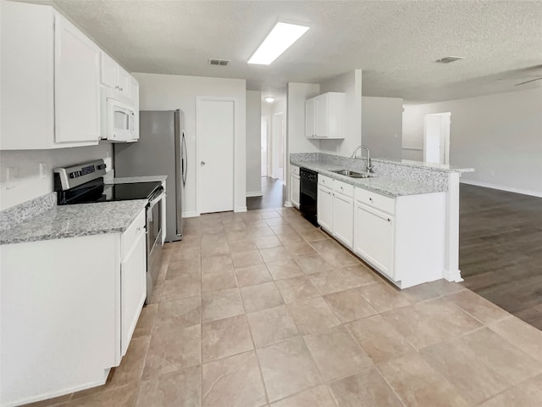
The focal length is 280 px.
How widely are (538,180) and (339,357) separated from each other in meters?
7.58

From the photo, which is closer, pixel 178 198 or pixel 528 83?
pixel 178 198

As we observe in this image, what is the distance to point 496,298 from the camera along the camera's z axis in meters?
2.48

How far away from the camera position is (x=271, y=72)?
4605mm

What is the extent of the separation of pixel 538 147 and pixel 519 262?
205 inches

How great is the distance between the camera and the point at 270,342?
1.97 m

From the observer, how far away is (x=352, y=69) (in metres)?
4.43

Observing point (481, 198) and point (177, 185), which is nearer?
point (177, 185)

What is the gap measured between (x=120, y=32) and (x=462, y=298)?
4169 mm

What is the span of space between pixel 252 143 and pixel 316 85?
2.01 meters

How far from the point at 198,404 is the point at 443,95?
856 cm

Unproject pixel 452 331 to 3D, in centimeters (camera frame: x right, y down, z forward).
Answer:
(133, 93, 208)

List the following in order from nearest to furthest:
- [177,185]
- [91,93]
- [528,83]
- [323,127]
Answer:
[91,93] → [177,185] → [323,127] → [528,83]

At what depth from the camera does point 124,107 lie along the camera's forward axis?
279 centimetres

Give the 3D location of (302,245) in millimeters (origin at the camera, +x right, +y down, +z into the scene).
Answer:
(419, 553, 3752)

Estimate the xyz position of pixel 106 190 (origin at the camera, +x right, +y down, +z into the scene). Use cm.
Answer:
(-162, -13, 279)

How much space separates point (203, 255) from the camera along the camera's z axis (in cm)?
345

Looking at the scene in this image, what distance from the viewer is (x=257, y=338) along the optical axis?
202cm

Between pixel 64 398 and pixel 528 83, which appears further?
pixel 528 83

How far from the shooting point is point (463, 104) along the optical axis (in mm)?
8102

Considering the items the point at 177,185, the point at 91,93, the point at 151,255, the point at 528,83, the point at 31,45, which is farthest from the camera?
the point at 528,83

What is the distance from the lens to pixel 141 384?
64.4 inches

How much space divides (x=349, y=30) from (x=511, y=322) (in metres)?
2.92
